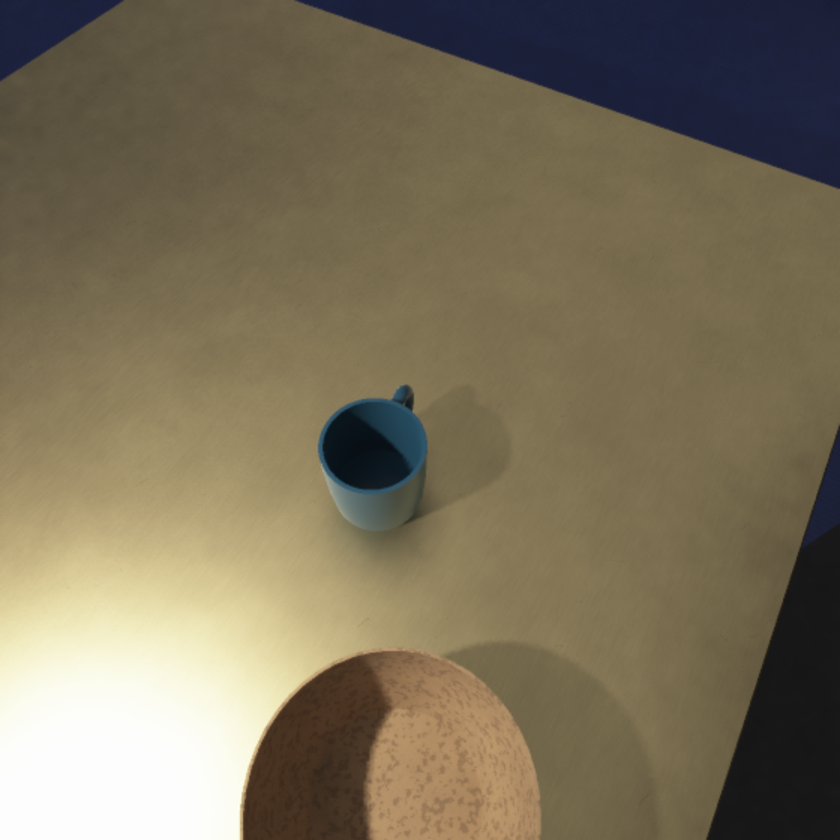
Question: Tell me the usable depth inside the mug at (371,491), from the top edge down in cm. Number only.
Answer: 6.5

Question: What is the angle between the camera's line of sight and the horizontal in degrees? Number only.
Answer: 60

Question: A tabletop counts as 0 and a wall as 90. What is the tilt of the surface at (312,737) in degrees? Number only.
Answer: 66

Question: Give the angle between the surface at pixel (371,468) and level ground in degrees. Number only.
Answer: 0

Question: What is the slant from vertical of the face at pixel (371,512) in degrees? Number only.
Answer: 2

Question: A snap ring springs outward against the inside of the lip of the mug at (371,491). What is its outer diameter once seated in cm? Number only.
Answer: 6.5

